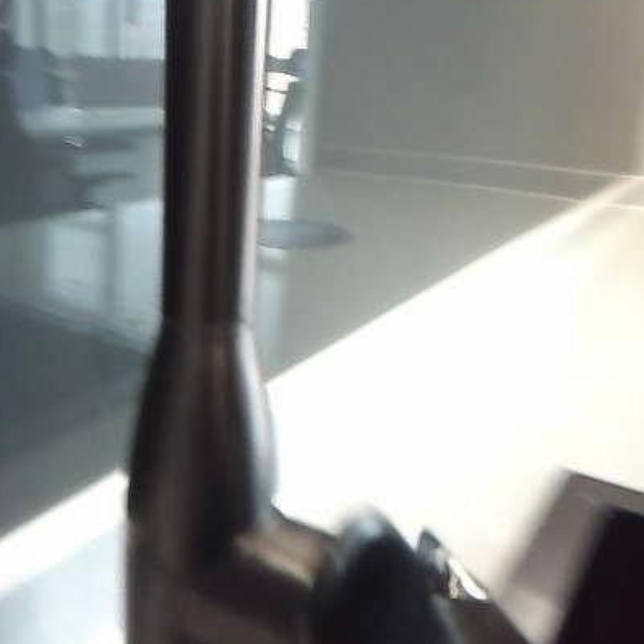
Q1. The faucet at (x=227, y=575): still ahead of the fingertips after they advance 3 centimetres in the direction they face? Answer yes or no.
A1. yes

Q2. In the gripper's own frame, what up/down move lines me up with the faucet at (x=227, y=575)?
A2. down 7.1 centimetres

